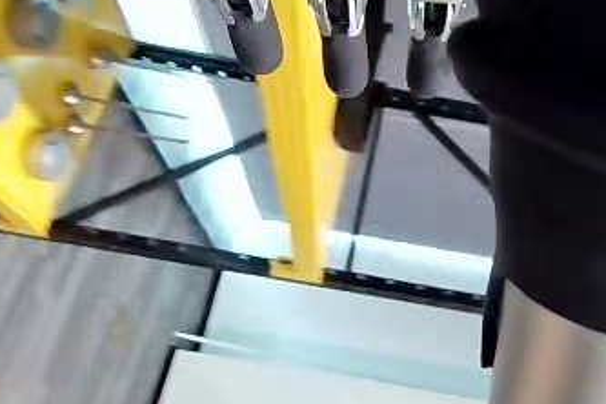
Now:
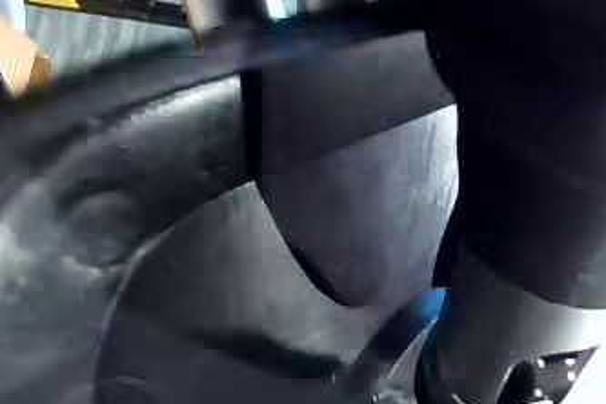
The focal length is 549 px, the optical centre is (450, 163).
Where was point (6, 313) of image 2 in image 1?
out of view
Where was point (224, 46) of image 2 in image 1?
moved
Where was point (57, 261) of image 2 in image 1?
out of view
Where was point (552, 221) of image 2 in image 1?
on the gripper
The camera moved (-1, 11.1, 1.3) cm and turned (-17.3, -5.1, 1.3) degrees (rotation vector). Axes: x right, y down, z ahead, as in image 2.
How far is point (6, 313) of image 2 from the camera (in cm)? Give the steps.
Same point in image 1: out of view, so can't triangulate
Estimated depth ~ 11.3 cm
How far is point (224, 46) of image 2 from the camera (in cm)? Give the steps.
Same point in image 1: it moved, so can't triangulate
Estimated depth ~ 8.0 cm
